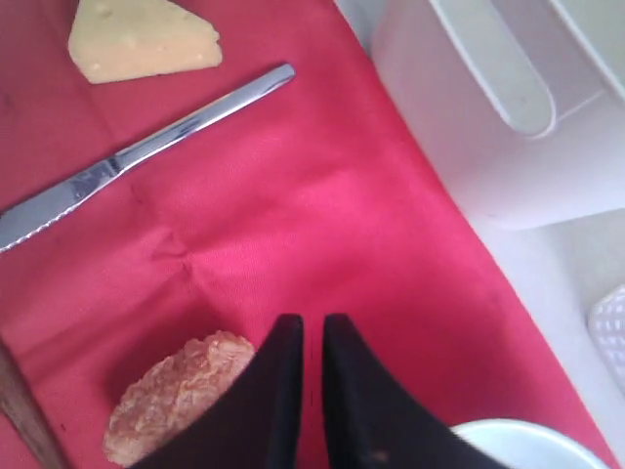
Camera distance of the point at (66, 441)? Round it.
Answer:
9 inches.
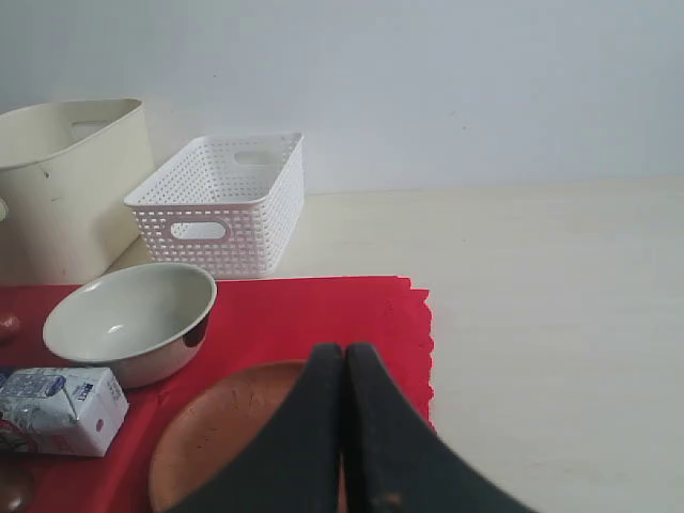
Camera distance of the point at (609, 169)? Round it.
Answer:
27 inches.
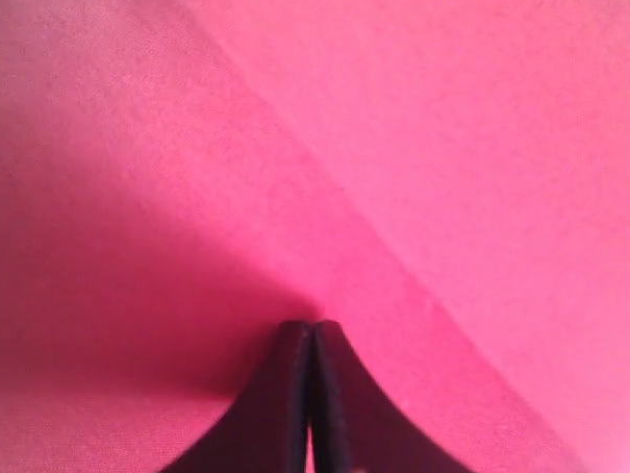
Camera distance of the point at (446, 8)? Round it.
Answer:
5 inches.
